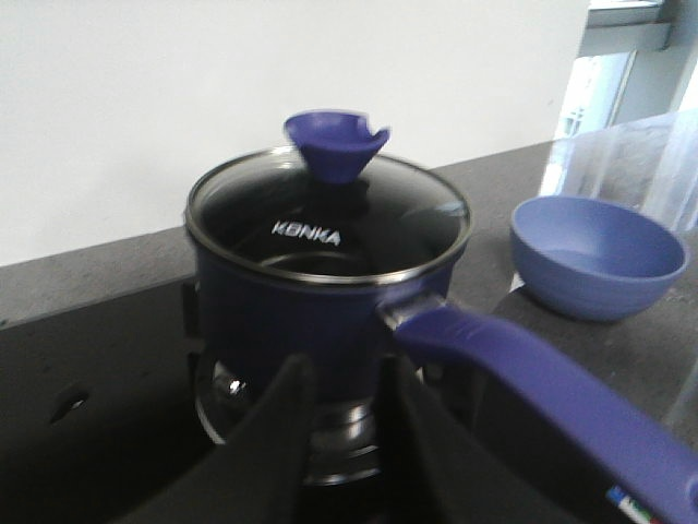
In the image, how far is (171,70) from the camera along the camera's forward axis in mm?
494

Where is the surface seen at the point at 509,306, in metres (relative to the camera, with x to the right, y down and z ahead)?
(0.149, 0.061, 0.501)

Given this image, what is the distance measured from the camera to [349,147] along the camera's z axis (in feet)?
0.905

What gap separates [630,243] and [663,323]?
0.080 meters

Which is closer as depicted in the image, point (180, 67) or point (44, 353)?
point (44, 353)

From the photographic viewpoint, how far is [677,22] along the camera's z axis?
1.544m

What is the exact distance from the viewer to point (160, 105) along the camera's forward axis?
503 millimetres

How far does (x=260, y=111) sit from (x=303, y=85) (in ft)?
0.184

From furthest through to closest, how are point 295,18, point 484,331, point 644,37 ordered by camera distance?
point 644,37 → point 295,18 → point 484,331

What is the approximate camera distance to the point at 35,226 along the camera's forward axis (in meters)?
0.497

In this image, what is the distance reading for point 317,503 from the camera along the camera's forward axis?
1.043 ft

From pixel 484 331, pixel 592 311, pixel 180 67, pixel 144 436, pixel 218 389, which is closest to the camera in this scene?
pixel 484 331

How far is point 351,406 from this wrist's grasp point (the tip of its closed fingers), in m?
0.231

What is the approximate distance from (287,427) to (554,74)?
2.729 ft

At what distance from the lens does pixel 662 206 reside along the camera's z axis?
702 millimetres

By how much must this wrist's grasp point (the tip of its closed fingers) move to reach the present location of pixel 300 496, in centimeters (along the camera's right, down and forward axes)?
(-0.7, 0.6, -3.4)

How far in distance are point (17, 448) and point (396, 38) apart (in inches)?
20.55

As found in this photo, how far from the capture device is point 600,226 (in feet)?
1.771

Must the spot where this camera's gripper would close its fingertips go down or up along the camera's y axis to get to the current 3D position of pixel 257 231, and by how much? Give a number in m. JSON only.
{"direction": "up", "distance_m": 0.037}

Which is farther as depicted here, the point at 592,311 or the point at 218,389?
the point at 592,311

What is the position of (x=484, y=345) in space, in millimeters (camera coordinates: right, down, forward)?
(54, 42, 215)

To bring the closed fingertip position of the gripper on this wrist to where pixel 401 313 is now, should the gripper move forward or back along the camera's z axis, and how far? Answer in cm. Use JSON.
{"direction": "forward", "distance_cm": 14.4}

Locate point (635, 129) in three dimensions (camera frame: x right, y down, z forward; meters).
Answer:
(0.505, -0.196, 0.960)

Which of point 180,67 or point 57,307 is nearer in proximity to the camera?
point 57,307

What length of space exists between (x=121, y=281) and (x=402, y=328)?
331 mm

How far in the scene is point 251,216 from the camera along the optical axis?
29.5 centimetres

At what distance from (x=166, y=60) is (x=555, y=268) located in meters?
0.383
